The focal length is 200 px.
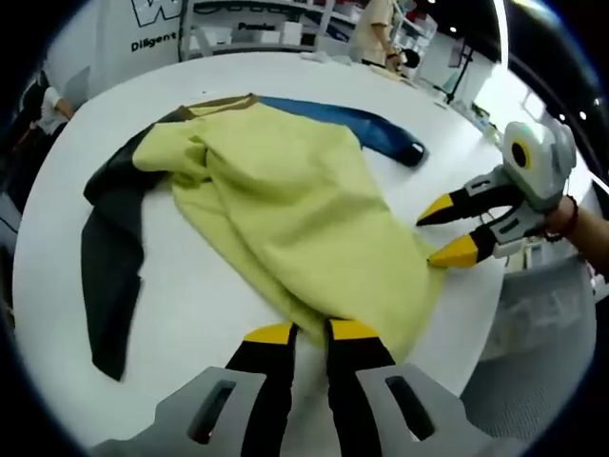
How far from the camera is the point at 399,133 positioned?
276 mm

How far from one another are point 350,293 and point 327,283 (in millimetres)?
17

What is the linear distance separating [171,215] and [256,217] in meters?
0.08

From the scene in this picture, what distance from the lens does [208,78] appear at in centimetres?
35.6

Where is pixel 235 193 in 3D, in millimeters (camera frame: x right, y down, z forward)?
(-59, -28, 154)

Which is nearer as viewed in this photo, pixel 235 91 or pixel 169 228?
pixel 169 228

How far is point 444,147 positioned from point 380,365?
0.52 meters

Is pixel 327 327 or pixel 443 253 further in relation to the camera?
pixel 443 253

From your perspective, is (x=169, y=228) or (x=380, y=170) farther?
(x=380, y=170)

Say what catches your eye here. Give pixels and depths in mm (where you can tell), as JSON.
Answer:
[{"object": "grey mesh chair", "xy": [533, 362]}, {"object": "black sleeve", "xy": [110, 258]}, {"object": "white table", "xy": [190, 305], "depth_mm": 112}, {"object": "blue sleeve", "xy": [372, 132], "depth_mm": 290}]

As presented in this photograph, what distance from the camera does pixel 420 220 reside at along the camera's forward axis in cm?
19.2

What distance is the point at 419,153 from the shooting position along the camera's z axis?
24.5 centimetres

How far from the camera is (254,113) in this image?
25.2 centimetres

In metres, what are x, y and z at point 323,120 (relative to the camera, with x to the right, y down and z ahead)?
(0.022, -0.164, 0.277)

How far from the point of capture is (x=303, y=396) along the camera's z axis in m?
0.09

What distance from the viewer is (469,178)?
1.089ft

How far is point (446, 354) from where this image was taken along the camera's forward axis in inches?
4.78

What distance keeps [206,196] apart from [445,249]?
217 millimetres
